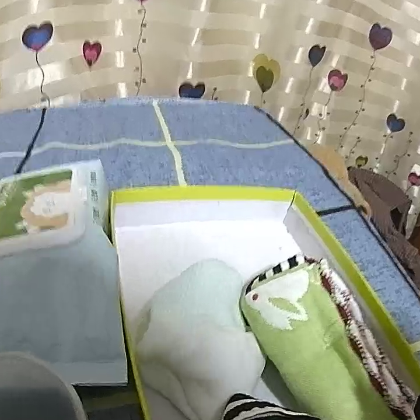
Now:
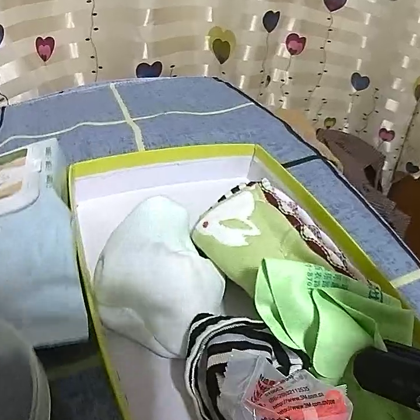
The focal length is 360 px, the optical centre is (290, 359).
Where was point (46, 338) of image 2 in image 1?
[85, 378]
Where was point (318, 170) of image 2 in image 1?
[352, 222]
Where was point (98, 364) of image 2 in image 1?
[130, 404]
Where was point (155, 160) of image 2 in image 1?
[196, 196]
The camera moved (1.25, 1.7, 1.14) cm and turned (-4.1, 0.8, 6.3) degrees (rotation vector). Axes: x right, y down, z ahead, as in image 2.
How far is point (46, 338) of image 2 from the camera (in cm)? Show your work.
Match in image 1: (85, 378)
Lens distortion: too large to triangulate
Depth ≈ 12.5 cm
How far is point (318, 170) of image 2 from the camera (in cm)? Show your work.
Match in image 1: (352, 222)
Lens distortion: too large to triangulate
Depth ≈ 30.1 cm
